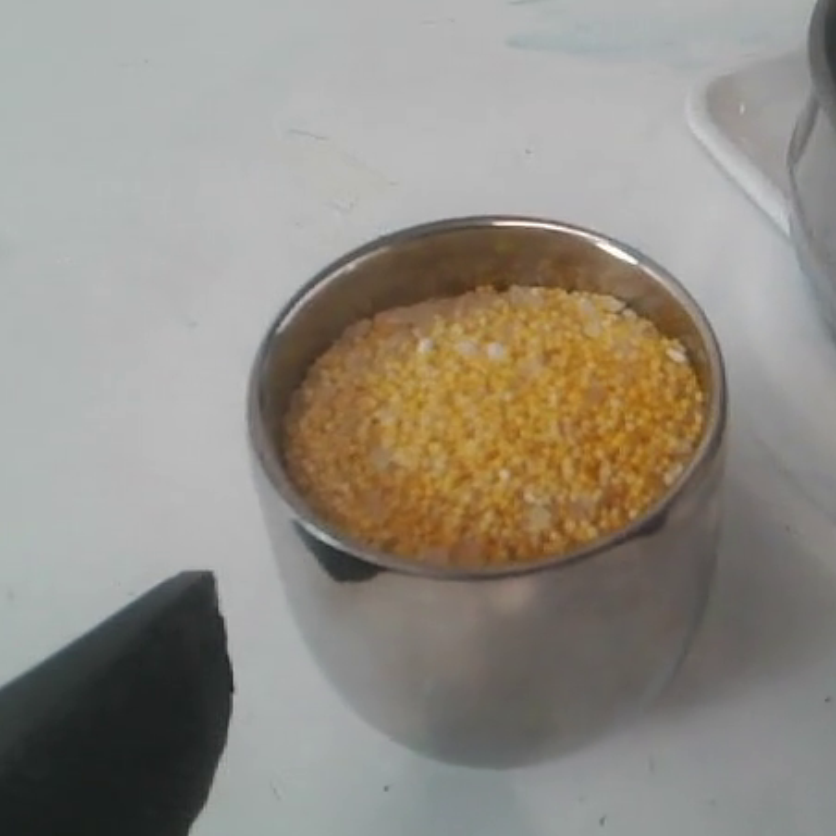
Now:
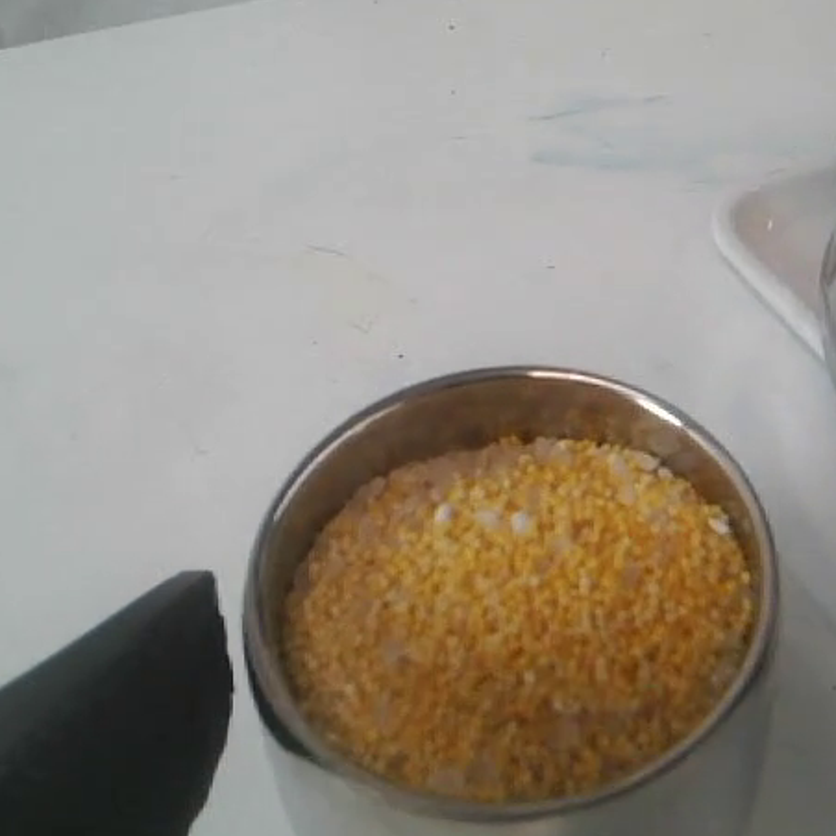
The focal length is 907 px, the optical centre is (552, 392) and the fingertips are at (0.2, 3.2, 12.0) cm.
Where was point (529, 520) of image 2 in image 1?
[503, 349]
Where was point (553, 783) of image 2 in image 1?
[526, 558]
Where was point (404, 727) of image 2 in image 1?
[394, 517]
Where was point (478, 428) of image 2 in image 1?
[456, 279]
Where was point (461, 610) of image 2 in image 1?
[443, 422]
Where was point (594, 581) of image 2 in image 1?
[562, 397]
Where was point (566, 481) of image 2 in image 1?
[538, 319]
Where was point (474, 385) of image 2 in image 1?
[449, 235]
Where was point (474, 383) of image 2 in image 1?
[449, 233]
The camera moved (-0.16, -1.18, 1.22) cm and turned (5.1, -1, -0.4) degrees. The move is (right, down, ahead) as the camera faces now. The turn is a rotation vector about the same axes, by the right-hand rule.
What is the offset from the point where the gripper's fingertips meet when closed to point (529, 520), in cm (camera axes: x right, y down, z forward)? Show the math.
Match in image 1: (503, 349)
Lens distortion: small
Corrected for the turn = (503, 349) rotated by (-5.1, 1, 0.4) degrees = (519, 430)
Disparity in y = 430 - 520 = -90 px
Pixels from centre = 430 - 392 = 38 px
Depth = (focal length * move down - pixels from centre * move ahead) / disparity = (907 * (-1.18) - 38 * 1.22) / (-90) = (-1070.26 - 46.36) / (-90) = -1116.62 / (-90) = 12.4 cm
Right of the camera = (x - centre x) * depth / focal length = (529 - 552) * 12.4 / 907 = -0.3 cm
Down from the camera = (y - centre y) * depth / focal length = (520 - 392) * 12.4 / 907 = 1.7 cm
Offset = (right, down, depth) - fingertips = (-0.3, 1.7, 12.4) - (0.2, 3.2, 12.0) = (-0.5, -1.5, 0.4) cm
Would the fingertips close on that exact spot? maybe
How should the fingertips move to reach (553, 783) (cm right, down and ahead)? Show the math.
Match in image 1: (526, 558)
Lens distortion: small
Corrected for the turn = (526, 558) rotated by (-5.1, 1, 0.4) degrees = (540, 643)
Disparity in y = 643 - 783 = -140 px
Pixels from centre = 643 - 392 = 251 px
Depth = (focal length * move down - pixels from centre * move ahead) / disparity = (907 * (-1.18) - 251 * 1.22) / (-140) = (-1070.26 - 306.22) / (-140) = -1376.48 / (-140) = 9.8 cm
Right of the camera = (x - centre x) * depth / focal length = (553 - 552) * 9.8 / 907 = 0.0 cm
Down from the camera = (y - centre y) * depth / focal length = (783 - 392) * 9.8 / 907 = 4.2 cm
Offset = (right, down, depth) - fingertips = (0.0, 4.2, 9.8) - (0.2, 3.2, 12.0) = (-0.2, 1.0, -2.2) cm
Would the fingertips close on that exact spot? yes
